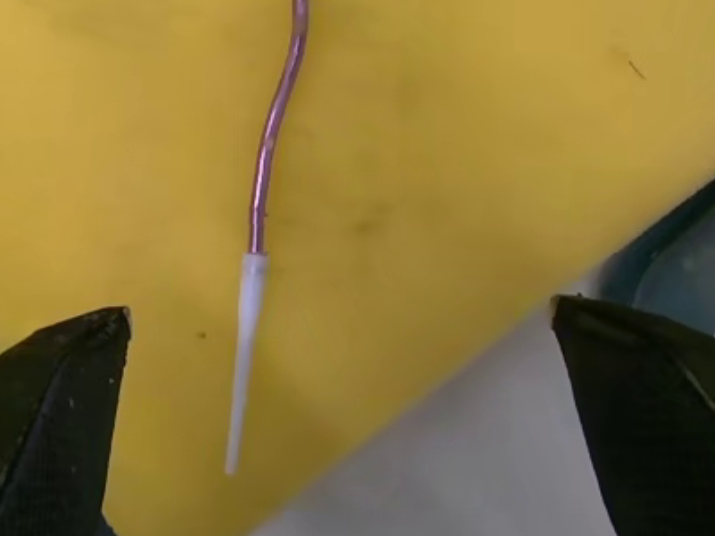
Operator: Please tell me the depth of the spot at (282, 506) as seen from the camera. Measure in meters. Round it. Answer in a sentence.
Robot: The z-distance from the camera to the spot at (282, 506) is 0.14 m.
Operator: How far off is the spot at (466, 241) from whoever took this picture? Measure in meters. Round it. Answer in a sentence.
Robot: Along the camera's viewing axis, the spot at (466, 241) is 0.14 m out.
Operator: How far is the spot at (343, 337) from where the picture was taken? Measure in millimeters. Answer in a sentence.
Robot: From the viewpoint of this photo, the spot at (343, 337) is 141 mm away.
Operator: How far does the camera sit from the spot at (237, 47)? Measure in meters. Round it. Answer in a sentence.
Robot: The range from the camera to the spot at (237, 47) is 0.13 m.
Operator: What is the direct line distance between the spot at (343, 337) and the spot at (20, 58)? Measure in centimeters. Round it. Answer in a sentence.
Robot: The estimated distance from the spot at (20, 58) to the spot at (343, 337) is 8 cm.
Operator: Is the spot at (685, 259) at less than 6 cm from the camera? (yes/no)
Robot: No
